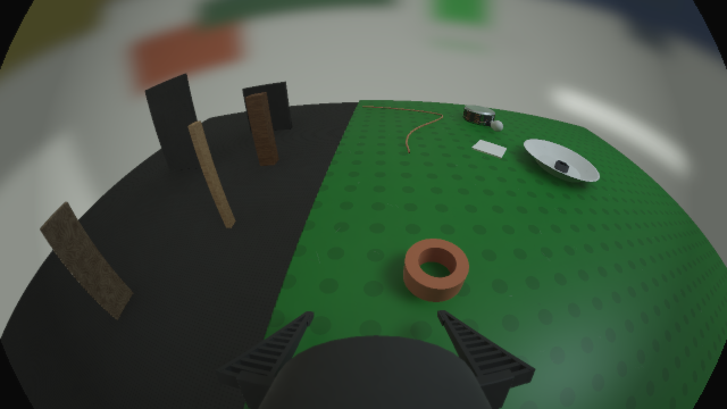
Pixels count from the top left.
is the tile near <490, 149> further away than 7 inches from cam
Yes or no?
Yes.
Would you say the spot at <294, 185> lies more than 40 inches from where the camera is? Yes or no?
Yes.
Is the bulb near <494, 125> or is the plate near <565, 155> the farther one from the camera? Reply in plain English.
The bulb, I'd say.
Guess how far the spot at <125, 274> is from the lens. Reply in plain English.
It's 45.6 inches away.
